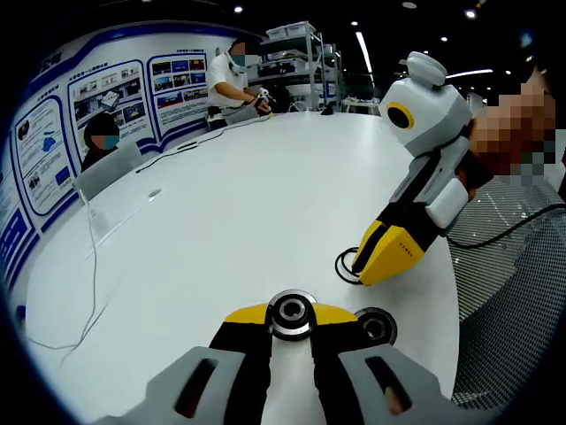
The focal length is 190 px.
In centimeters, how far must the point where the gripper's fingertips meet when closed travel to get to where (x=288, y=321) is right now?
2.2

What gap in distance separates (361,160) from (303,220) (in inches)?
10.64

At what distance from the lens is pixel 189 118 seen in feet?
6.691

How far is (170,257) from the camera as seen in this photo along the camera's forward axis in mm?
215

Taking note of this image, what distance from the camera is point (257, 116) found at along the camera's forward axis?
146.6 cm

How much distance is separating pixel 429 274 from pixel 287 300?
6.21 inches

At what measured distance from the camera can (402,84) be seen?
0.316 ft

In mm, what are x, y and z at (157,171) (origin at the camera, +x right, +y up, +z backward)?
(-485, 172, -564)

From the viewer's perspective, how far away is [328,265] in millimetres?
190

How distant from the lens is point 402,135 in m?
0.137

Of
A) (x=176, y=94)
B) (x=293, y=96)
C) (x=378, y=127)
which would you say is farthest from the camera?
(x=293, y=96)

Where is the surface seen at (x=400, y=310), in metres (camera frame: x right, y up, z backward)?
(0.104, -0.085, -0.134)

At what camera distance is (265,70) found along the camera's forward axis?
79.63 inches

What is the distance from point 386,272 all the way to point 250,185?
0.296 metres

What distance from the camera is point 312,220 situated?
253 mm

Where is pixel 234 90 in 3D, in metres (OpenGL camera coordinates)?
(-0.385, 0.922, -1.102)

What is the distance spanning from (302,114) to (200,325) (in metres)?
1.503

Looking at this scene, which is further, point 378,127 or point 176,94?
point 176,94

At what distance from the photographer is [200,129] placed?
2280 millimetres

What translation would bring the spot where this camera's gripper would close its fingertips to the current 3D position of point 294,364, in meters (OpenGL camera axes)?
(0.002, -0.055, 0.003)

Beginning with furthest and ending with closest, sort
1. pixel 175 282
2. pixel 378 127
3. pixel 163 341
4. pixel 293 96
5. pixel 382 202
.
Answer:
pixel 293 96 > pixel 378 127 > pixel 382 202 > pixel 175 282 > pixel 163 341

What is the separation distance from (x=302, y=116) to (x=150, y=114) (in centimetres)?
177.5

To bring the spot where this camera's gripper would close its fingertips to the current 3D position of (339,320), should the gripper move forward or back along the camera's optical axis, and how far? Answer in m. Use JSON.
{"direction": "back", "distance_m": 0.034}

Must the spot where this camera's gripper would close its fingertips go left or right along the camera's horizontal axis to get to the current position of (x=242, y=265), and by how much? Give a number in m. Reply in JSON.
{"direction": "left", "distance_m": 0.054}

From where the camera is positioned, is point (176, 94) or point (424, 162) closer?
point (424, 162)

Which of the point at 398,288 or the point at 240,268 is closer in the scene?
the point at 398,288

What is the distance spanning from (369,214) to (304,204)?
0.324 feet
